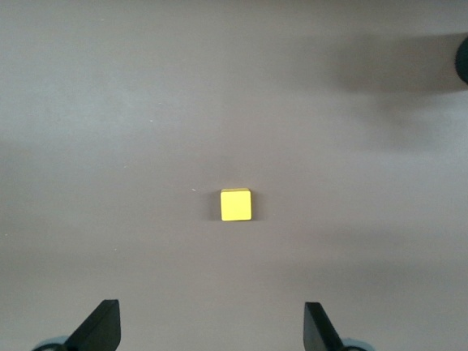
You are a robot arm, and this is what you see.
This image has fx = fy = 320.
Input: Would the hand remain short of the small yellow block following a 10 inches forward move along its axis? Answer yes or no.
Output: Yes.
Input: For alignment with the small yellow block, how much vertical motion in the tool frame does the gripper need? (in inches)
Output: 0.4 inches up.
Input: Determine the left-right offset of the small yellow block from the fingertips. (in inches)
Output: 0.6 inches to the right.
